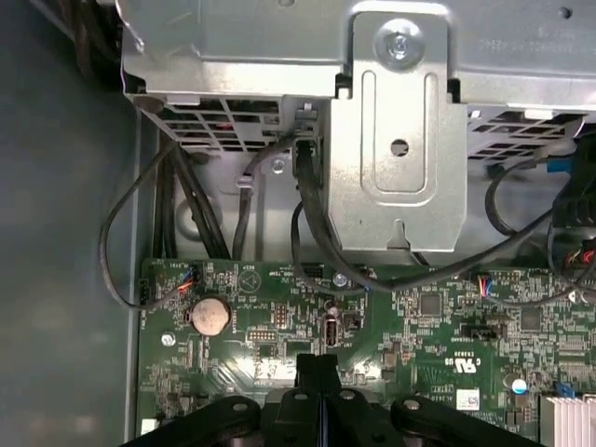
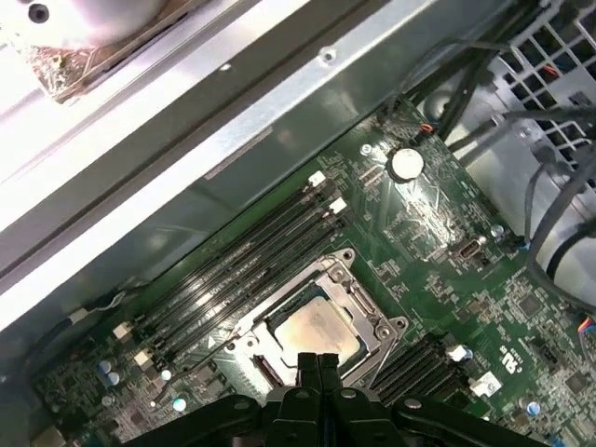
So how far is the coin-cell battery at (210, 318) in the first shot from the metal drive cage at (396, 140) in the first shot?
133 mm
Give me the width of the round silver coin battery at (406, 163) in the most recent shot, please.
It's about 24 mm across.
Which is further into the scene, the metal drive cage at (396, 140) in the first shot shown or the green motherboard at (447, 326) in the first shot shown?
I think the green motherboard.
